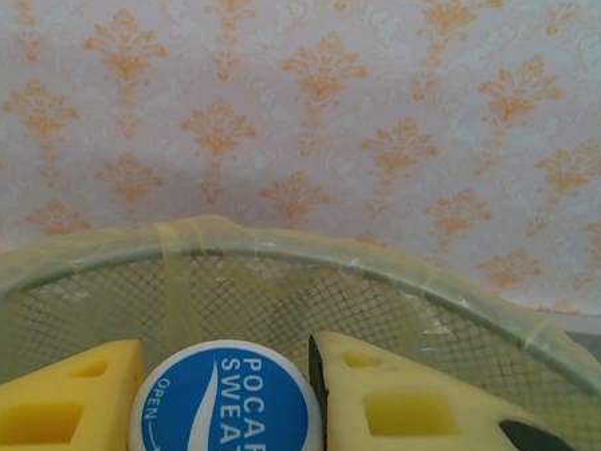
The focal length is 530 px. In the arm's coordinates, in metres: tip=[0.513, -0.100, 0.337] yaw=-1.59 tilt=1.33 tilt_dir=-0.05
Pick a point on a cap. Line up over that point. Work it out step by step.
Cap: pixel (226, 422)
Spot straight below the gripper: (233, 365)
Offset right in the picture: about -0.003 m
Offset up in the picture: about -0.016 m
Picture right, in the arm's axes = (cos(yaw), sin(yaw)) = (cos(-1.59), sin(-1.59)) = (-0.019, -1.000)
Picture up, in the arm's axes = (-sin(yaw), cos(yaw)) = (1.000, -0.019)
Move = offset right * picture right + offset up * picture up = -0.003 * (-0.019, -1.000) + (-0.016) * (1.000, -0.019) = (-0.016, 0.003) m
New position = tip + move = (0.513, -0.100) + (-0.016, 0.003) = (0.497, -0.097) m
Distance to move = sqrt((-0.016)^2 + 0.003^2) = 0.016 m
Already lined up (within 0.02 m)? 0.016 < 0.02, so yes
